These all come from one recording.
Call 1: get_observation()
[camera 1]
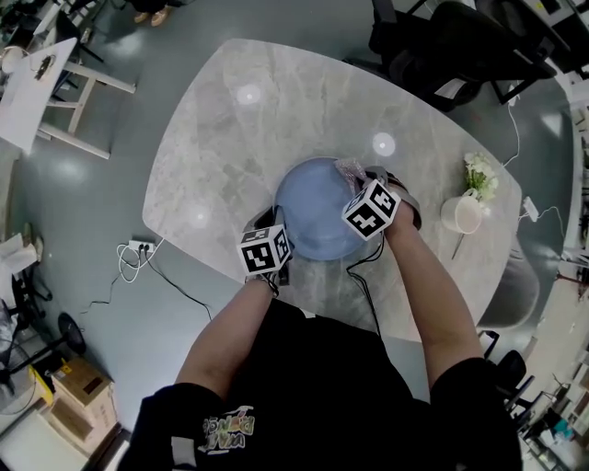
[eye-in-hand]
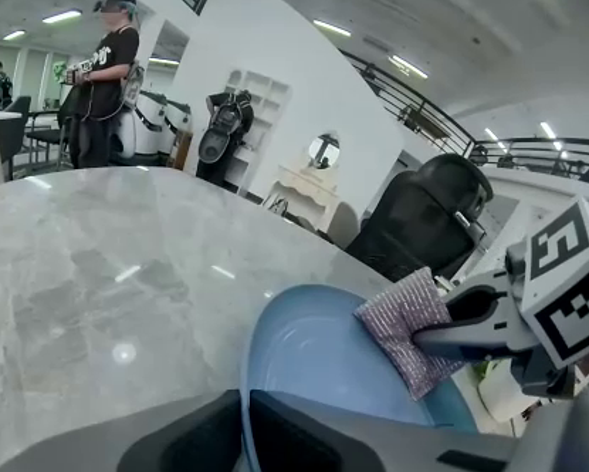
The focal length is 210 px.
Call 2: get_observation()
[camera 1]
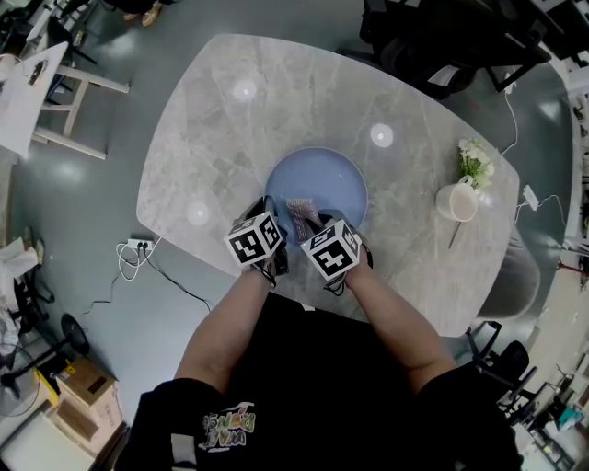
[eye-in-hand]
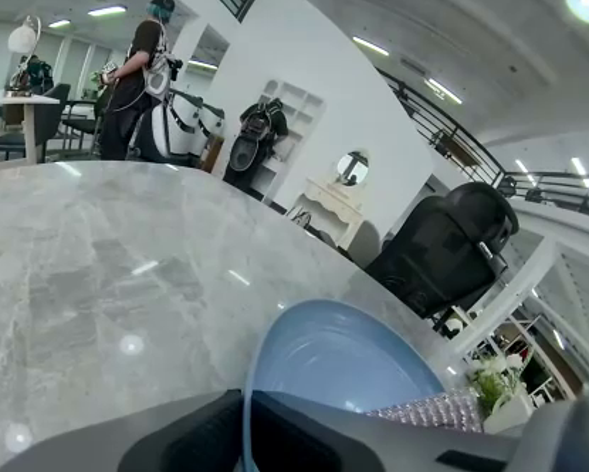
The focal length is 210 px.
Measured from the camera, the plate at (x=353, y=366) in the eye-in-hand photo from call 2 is 16.7 centimeters away.
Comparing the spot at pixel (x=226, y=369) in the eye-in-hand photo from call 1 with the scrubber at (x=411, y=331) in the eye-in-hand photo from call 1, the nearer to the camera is the spot at pixel (x=226, y=369) in the eye-in-hand photo from call 1.
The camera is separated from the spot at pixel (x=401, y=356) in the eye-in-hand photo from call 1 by 20.3 centimeters.
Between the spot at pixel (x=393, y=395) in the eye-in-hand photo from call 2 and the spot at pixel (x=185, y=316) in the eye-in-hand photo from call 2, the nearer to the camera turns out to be the spot at pixel (x=185, y=316) in the eye-in-hand photo from call 2.
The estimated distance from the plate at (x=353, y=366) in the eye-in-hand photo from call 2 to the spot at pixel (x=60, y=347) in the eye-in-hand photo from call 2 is 21.3 centimeters.
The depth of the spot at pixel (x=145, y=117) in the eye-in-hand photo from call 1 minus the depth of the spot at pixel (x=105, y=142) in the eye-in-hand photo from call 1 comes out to 113.4 centimeters.
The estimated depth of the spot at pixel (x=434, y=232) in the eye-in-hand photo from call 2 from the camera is 66.9 centimeters.
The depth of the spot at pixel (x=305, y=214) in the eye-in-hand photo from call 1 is 347.4 centimeters.
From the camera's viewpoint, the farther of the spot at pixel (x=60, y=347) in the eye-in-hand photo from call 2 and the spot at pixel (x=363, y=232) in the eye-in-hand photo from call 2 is the spot at pixel (x=363, y=232) in the eye-in-hand photo from call 2.
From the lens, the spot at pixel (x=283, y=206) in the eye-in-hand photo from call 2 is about 362.8 centimeters away.
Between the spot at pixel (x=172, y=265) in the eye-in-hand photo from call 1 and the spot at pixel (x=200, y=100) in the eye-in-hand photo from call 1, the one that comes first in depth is the spot at pixel (x=172, y=265) in the eye-in-hand photo from call 1.
